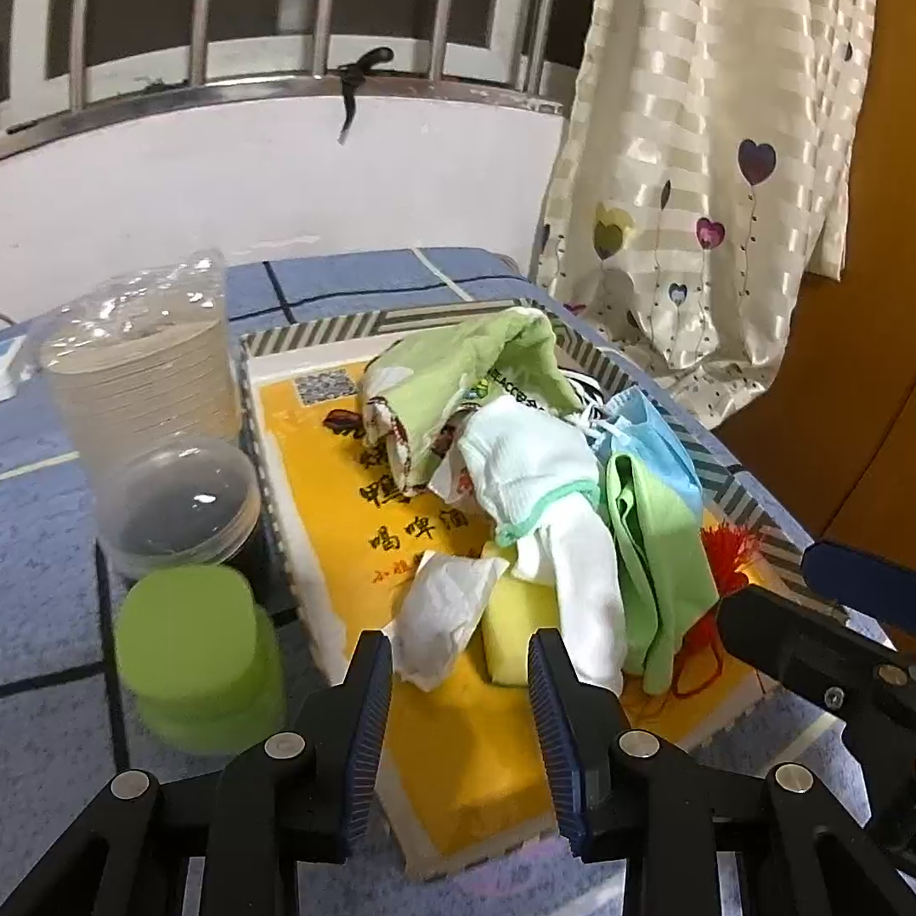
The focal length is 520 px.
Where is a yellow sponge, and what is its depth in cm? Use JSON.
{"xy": [520, 609], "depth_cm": 19.3}
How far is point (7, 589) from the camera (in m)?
0.195
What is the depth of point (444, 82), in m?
0.480
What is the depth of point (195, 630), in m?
0.142
